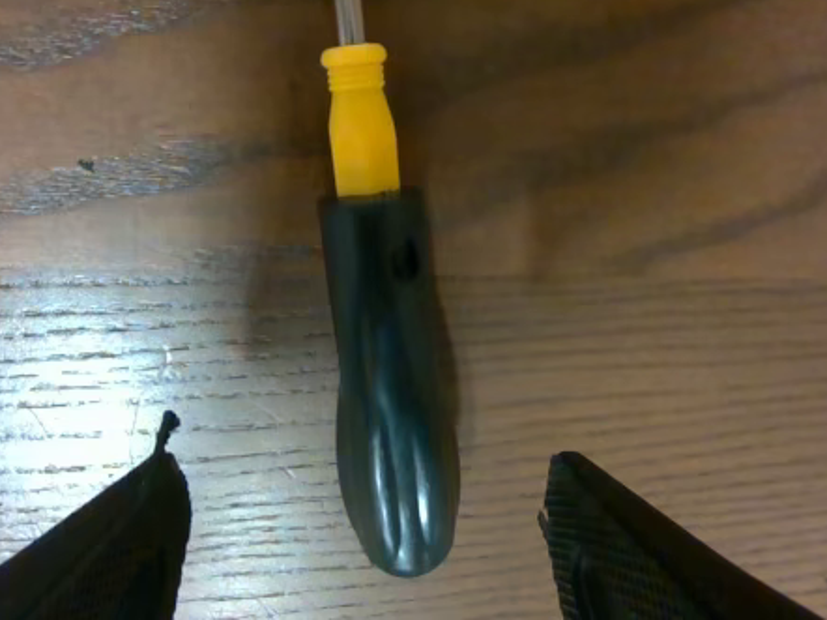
Input: What would it take, sideways and vertically, for the arm to point at the screwdriver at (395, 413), in m?
Output: 0.006 m to the right, then 0.005 m up.
Input: What advance is still needed to bring the fingertips level with the screwdriver, in m?
Output: 0.017 m.
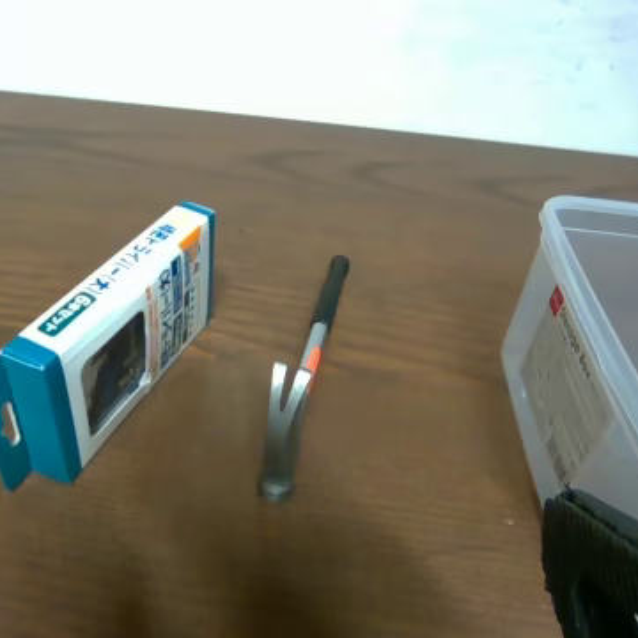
Input: What advance is still needed to bring the fingertips level with the box at (59, 389), in m?
Output: 0.120 m.
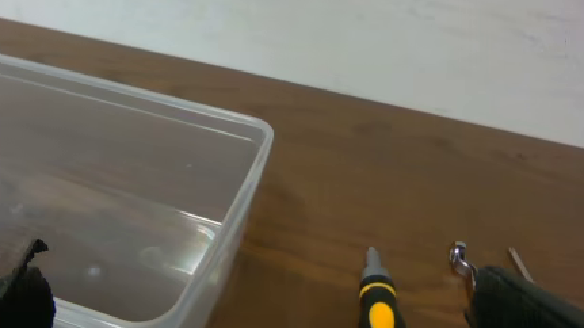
Input: What advance is still needed to bring the fingertips level with the container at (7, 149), in m?
Output: 0.270 m.
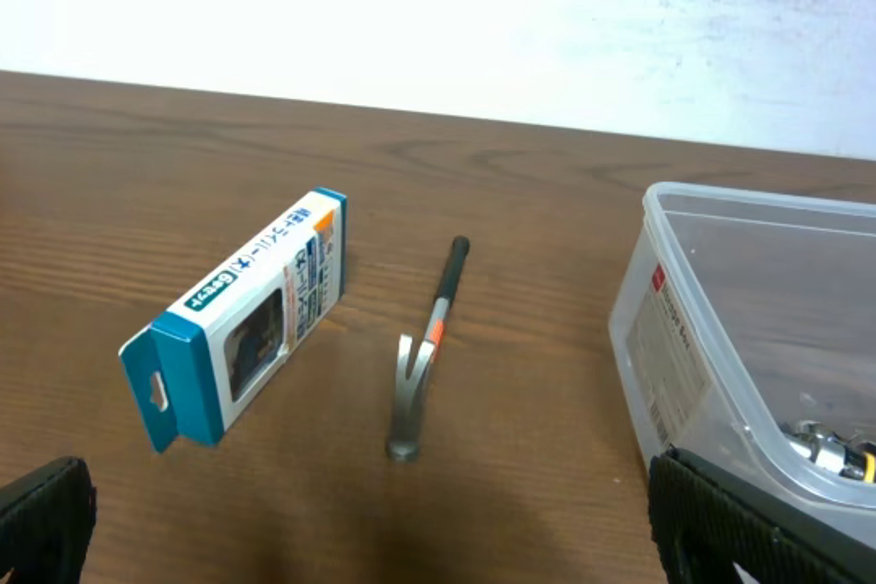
Input: What advance is still needed to bring the fingertips level with the box at (201, 359), in m?
Output: 0.118 m.
